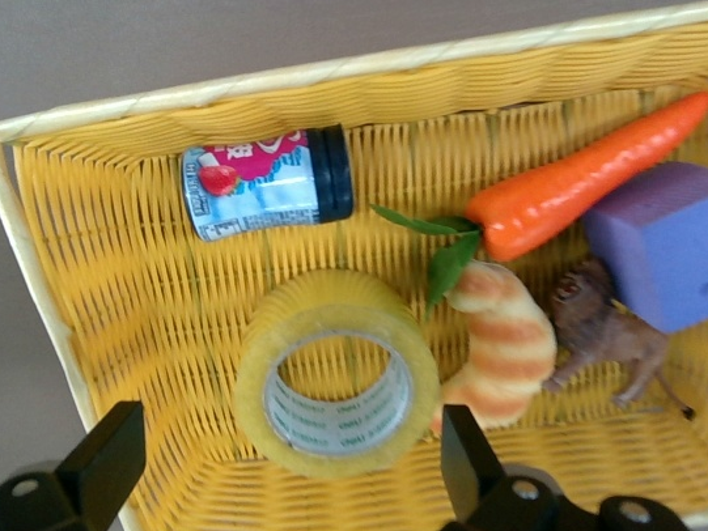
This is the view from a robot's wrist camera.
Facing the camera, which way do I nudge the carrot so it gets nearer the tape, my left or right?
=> Right.
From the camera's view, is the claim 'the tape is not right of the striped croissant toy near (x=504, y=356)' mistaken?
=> No.
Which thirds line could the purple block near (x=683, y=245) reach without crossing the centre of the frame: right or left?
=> Right.
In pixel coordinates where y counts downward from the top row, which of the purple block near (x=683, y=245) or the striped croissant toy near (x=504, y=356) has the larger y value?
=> The striped croissant toy.
